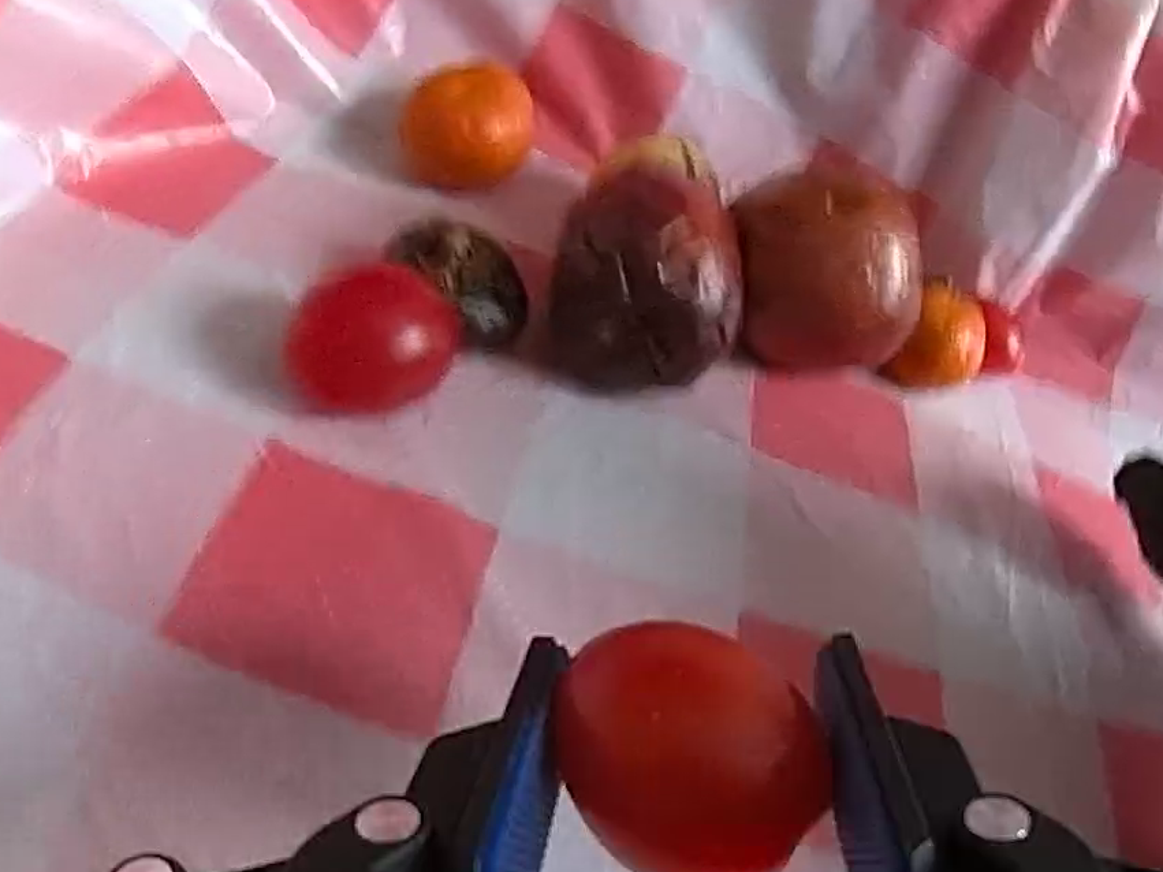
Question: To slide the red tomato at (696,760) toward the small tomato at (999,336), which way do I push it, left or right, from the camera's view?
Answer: Right.

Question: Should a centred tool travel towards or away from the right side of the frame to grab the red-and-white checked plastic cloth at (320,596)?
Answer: Away from.

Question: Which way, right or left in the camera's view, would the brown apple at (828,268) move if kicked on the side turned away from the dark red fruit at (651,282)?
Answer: Left.

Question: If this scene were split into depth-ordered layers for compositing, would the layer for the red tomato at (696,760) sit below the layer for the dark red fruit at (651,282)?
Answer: No.

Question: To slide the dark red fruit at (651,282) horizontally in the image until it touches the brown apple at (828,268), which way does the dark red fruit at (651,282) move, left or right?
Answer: Right.

